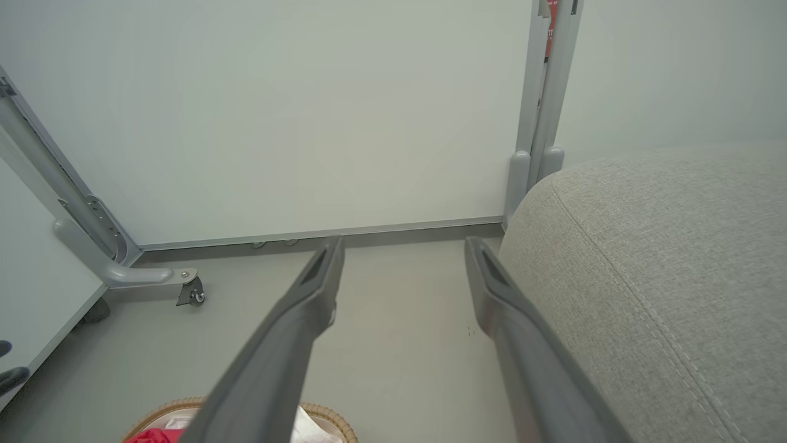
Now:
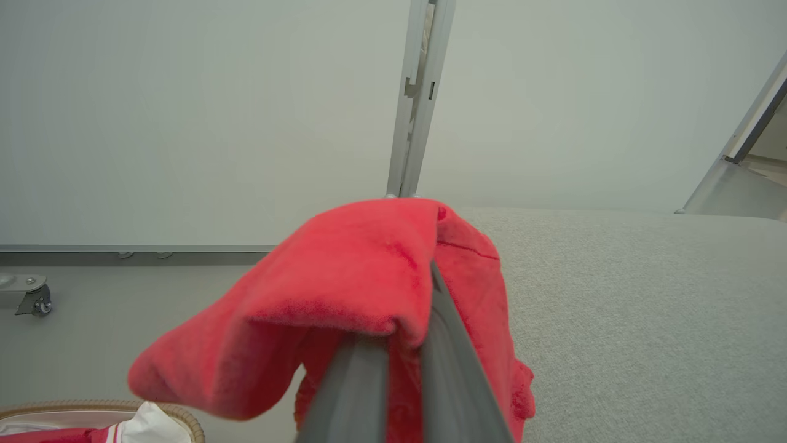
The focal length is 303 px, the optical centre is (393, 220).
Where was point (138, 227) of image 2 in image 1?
[265, 218]
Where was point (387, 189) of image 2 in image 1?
[516, 145]
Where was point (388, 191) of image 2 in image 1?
[518, 147]
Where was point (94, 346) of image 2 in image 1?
[242, 333]
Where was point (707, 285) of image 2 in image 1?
out of view
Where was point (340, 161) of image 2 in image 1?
[459, 119]
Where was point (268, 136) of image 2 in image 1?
[377, 103]
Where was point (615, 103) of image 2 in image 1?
out of view
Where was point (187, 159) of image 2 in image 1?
[300, 143]
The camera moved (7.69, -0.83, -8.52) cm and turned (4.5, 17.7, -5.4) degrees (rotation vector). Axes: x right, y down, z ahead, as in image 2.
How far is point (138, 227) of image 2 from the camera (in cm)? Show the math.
Match in image 1: (265, 218)
Lens distortion: small
With the camera's turn undone = (265, 218) rotated by (-4.5, -17.7, 5.4) degrees = (133, 224)
Parallax in x = 133 - 138 = -5 px, too small to triangulate
Estimated depth ≈ 67.2 cm
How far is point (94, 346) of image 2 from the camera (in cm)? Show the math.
Match in image 1: (242, 333)
Lens distortion: too large to triangulate
Estimated depth ≈ 55.6 cm
